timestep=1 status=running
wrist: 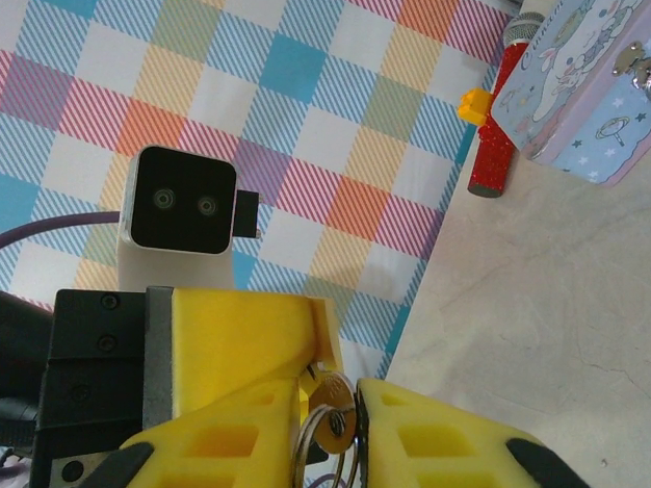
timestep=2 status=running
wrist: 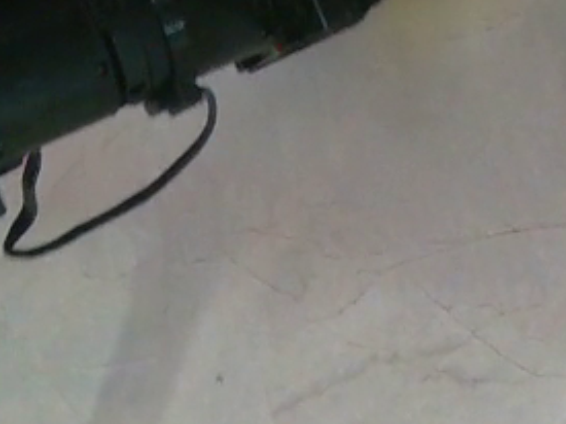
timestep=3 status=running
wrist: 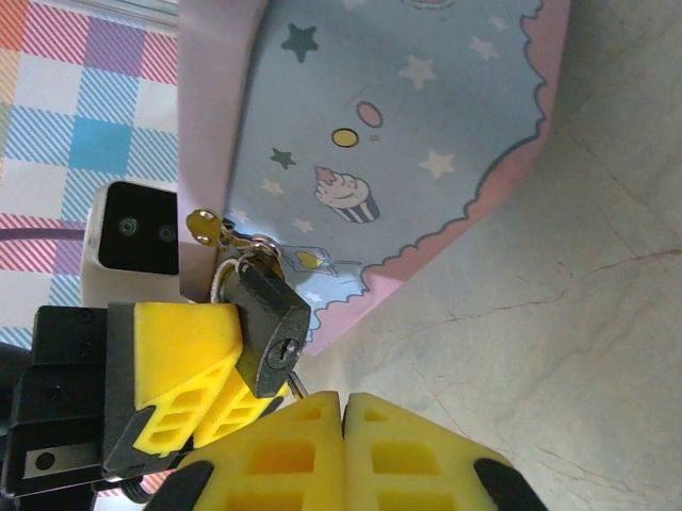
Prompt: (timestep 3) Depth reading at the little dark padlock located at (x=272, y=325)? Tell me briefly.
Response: Somewhere near 116 mm.

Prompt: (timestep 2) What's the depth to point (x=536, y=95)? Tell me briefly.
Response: Somewhere near 279 mm.

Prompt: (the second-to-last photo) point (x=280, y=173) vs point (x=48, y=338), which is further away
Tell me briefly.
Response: Point (x=48, y=338) is farther.

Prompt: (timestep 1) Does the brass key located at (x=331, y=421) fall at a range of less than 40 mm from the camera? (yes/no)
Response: No

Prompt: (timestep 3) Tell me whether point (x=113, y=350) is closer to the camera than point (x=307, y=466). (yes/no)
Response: No

